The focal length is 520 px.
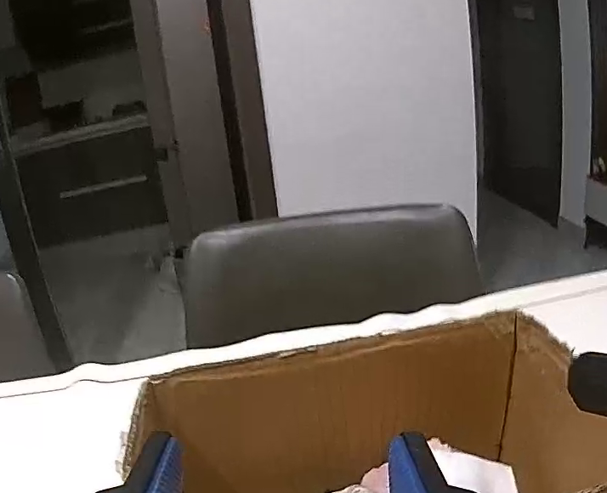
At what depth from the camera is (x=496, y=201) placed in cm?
328.3

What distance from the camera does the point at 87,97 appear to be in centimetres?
319.7

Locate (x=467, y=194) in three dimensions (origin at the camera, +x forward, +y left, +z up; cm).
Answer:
(147.2, -47.5, 15.9)

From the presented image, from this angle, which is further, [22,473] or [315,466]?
[22,473]

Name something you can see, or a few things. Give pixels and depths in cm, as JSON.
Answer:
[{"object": "open cardboard box", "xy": [360, 405], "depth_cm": 30.0}]

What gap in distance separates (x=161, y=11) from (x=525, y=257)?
1.984 m

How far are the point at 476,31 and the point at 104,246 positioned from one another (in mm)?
2851

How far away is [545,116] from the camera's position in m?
2.709

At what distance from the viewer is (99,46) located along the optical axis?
3.072 metres

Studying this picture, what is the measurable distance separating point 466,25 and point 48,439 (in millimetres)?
1358

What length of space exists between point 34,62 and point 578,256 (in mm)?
3473

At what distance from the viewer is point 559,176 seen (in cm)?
267.2

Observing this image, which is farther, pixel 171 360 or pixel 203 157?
pixel 203 157

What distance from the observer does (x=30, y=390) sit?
0.529 m

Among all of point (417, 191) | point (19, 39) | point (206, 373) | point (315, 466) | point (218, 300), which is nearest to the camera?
point (206, 373)

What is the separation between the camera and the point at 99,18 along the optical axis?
299.1cm

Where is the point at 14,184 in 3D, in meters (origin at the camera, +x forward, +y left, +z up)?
(1.320, 0.812, 0.195)

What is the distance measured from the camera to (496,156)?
11.031 feet
